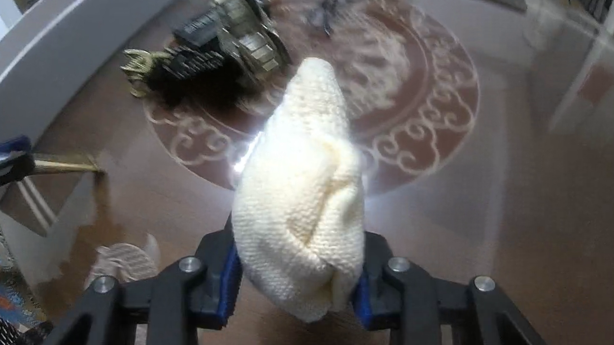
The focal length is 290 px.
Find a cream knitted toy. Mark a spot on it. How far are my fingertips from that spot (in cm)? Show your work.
Where the fingertips would meet: at (289, 213), depth ≈ 12.9 cm
Cream knitted toy: at (298, 201), depth ≈ 7.7 cm
Forward = object depth - fingertip depth = 7.7 - 12.9 = -5.2 cm
Right of the fingertips ≈ 0.2 cm
Down from the fingertips ≈ -1.8 cm
Total distance = √(forward² + right² + down²) = √((-5.2)² + 0.2² + (-1.8)²) = 5.5 cm
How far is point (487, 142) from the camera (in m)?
0.211
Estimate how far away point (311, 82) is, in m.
0.110
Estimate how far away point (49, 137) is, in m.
0.270
